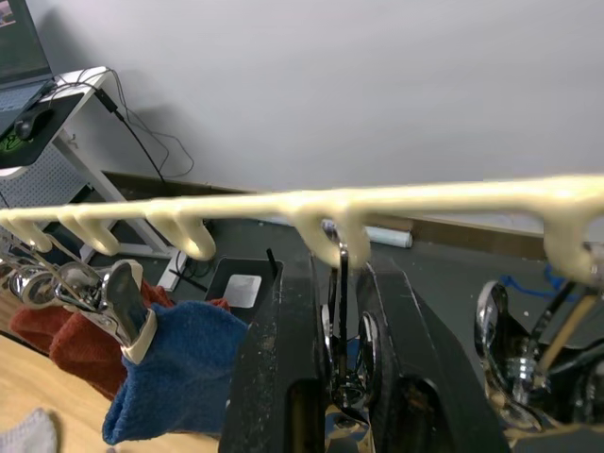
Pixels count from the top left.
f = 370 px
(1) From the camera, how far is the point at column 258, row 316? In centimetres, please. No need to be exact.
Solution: It's roughly 7 cm from the lens.
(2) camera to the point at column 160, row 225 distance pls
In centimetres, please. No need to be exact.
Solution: I'd say 8 cm.
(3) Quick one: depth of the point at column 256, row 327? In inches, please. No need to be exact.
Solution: Depth: 3 in.
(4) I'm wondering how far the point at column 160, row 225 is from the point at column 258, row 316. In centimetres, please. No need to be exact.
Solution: approx 3 cm
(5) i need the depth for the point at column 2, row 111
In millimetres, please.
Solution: Estimated at 951 mm.
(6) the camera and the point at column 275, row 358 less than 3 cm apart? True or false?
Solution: False
